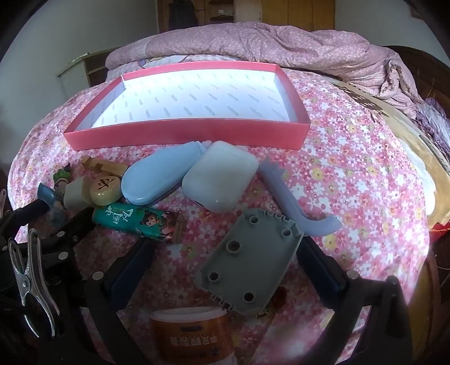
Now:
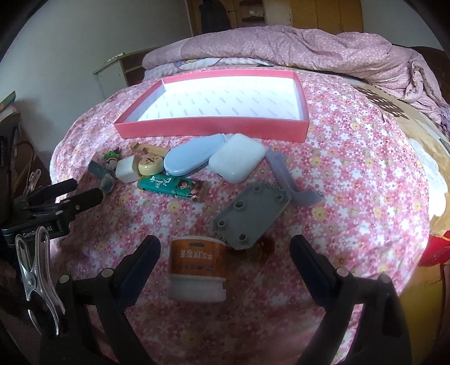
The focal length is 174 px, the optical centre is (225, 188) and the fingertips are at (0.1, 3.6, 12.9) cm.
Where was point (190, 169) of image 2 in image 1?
[157, 194]
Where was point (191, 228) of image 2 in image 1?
[170, 280]
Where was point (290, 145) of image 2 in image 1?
[285, 154]
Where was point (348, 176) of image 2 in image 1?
[354, 190]
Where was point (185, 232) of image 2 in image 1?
[163, 286]
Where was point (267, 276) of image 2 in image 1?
[280, 327]
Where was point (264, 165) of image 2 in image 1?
[256, 183]
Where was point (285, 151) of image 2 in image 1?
[279, 162]
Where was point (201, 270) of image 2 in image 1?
[205, 358]
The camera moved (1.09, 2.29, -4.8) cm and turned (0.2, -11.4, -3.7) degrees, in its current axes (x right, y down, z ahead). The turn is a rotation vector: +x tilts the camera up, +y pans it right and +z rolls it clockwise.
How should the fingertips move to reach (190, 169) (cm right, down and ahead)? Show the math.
In image 1: (157, 194)
Lens distortion: small
Corrected for the turn = (157, 194) rotated by (-0.2, 11.4, 3.7) degrees = (194, 191)
Disparity in y = 191 − 169 = 22 px
Pixels from centre = 191 − 188 = 3 px
Depth = (focal length × move down − pixels from centre × move ahead) ÷ disparity = (174 × 2.29 − 3 × (-4.8)) ÷ 22 = (398.46 − (-14.4)) ÷ 22 = 412.86 ÷ 22 = 18.8 cm
Right of the camera = (x − centre x) × depth ÷ focal length = (190 − 225) × 18.8 ÷ 174 = -3.8 cm
Down from the camera = (y − centre y) × depth ÷ focal length = (169 − 188) × 18.8 ÷ 174 = -2.1 cm
From the fingertips = (right, down, depth) − fingertips = (-3.8, -2.1, 18.8) − (0.1, 3.6, 12.9) = (-3.9, -5.7, 5.9) cm
Between the fingers? no
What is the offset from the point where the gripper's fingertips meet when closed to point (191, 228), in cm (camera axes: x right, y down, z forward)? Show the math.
In image 1: (170, 280)
Lens distortion: too large to triangulate
Depth ≈ 15.2 cm
Right of the camera = (x − centre x) × depth ÷ focal length = (191 − 225) × 15.2 ÷ 174 = -3.0 cm
Down from the camera = (y − centre y) × depth ÷ focal length = (228 − 188) × 15.2 ÷ 174 = 3.5 cm
From the fingertips = (right, down, depth) − fingertips = (-3.0, 3.5, 15.2) − (0.1, 3.6, 12.9) = (-3.1, -0.1, 2.3) cm
Between the fingers? no
